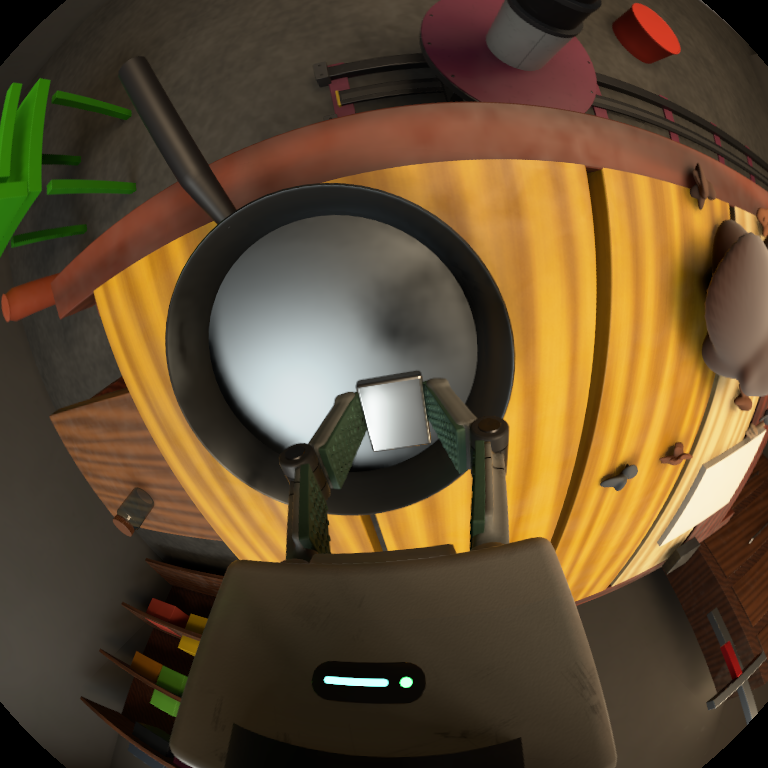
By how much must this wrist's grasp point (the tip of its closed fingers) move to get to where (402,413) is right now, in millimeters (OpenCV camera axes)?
(5, 0, 3)

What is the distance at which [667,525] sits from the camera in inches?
13.72

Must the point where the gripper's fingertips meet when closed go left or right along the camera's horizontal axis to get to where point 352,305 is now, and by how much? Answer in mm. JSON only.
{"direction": "left", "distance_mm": 27}

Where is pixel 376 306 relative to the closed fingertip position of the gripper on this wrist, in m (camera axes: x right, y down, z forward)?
(-0.010, -0.068, 0.042)

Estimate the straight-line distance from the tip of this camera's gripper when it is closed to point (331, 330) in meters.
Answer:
0.09

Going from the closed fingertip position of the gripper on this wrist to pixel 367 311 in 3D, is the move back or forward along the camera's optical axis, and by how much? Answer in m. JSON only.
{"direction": "forward", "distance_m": 0.043}

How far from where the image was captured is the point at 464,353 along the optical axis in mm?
212

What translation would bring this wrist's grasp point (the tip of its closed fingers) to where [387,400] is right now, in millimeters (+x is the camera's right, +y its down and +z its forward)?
(-4, -7, 0)

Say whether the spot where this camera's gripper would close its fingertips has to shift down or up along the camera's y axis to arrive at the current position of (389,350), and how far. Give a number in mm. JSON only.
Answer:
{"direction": "up", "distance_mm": 40}

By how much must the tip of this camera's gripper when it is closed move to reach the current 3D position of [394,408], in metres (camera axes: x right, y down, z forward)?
(0.000, -0.003, 0.002)

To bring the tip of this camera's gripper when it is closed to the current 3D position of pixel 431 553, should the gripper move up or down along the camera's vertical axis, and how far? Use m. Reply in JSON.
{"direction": "down", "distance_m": 0.022}

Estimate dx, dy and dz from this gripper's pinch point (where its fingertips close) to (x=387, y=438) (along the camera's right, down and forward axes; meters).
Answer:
(-0.003, 0.015, 0.010)

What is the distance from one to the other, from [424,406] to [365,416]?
0.03 meters

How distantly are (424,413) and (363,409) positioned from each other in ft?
0.11

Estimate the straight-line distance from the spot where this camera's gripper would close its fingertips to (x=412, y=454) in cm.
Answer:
10.8

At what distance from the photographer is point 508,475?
271 mm

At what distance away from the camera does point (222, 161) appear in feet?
0.51

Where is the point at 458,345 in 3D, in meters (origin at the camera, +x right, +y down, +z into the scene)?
(0.053, -0.028, 0.210)

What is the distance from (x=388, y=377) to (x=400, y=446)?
0.04 m

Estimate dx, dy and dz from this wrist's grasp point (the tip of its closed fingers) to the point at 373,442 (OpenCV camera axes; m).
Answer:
(-0.011, 0.018, 0.012)
